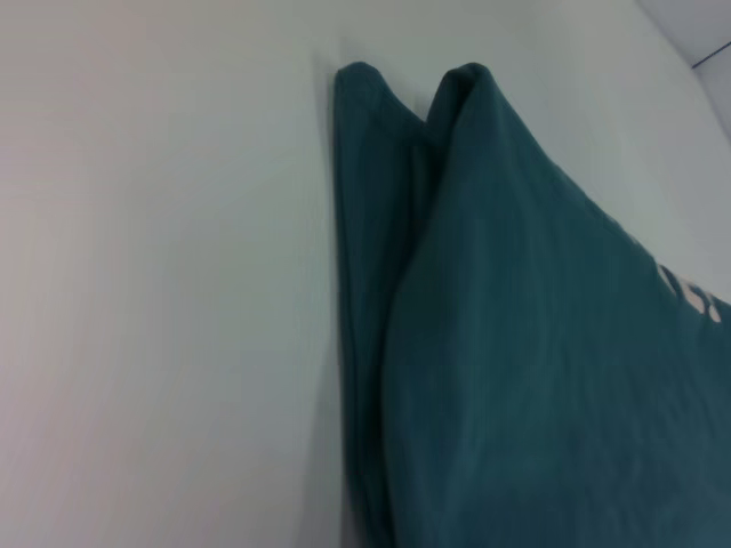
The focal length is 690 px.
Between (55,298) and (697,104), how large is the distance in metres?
1.05

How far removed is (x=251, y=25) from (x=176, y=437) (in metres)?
0.18

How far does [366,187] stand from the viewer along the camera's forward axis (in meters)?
0.29

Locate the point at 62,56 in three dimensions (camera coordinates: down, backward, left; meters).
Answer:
(-0.066, -0.209, 0.088)

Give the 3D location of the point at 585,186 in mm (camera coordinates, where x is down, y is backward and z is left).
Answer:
(-65, -495, -161)

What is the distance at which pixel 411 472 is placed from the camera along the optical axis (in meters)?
0.22

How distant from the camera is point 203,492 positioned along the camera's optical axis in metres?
0.18

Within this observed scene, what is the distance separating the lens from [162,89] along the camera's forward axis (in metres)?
0.23

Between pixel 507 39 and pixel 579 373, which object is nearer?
pixel 579 373

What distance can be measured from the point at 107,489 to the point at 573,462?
8.09 inches

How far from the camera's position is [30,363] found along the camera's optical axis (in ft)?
0.53

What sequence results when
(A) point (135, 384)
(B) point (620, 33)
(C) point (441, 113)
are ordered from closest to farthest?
(A) point (135, 384) → (C) point (441, 113) → (B) point (620, 33)

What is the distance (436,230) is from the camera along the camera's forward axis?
29.0 centimetres

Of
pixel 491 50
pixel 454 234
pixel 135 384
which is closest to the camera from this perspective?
pixel 135 384

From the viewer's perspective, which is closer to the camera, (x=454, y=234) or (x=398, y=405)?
(x=398, y=405)

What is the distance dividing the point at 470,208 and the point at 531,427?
0.10 m

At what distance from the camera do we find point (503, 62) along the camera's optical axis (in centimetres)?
49.5

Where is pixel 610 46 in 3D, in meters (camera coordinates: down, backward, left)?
(-0.258, -0.778, -0.280)

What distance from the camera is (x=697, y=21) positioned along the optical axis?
106.5 cm

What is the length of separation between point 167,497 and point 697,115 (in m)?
0.99

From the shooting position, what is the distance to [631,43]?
0.86m

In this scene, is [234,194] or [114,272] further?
[234,194]

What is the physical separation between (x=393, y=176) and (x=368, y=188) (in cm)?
2.4
